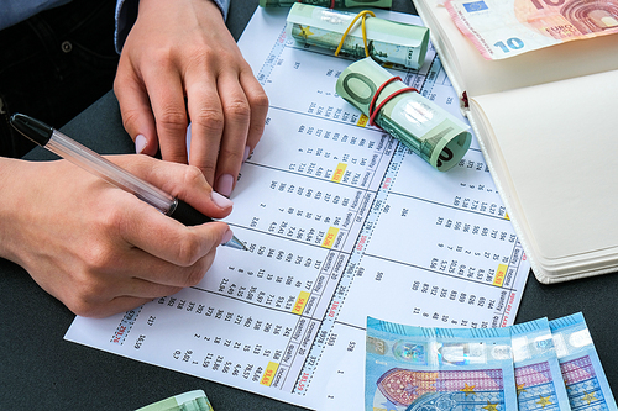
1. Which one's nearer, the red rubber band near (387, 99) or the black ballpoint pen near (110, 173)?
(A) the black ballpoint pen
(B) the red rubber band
(A) the black ballpoint pen
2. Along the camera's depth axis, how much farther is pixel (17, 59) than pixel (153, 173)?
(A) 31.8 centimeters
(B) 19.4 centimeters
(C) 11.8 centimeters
(C) 11.8 centimeters
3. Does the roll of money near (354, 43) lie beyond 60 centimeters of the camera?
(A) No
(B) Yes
(A) No
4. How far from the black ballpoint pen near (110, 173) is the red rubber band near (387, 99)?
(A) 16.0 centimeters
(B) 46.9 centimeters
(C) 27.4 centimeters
(A) 16.0 centimeters
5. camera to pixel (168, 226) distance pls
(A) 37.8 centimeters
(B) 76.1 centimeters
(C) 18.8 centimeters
(A) 37.8 centimeters
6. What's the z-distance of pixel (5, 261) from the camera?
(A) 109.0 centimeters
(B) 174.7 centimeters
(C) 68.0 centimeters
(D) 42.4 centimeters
(D) 42.4 centimeters
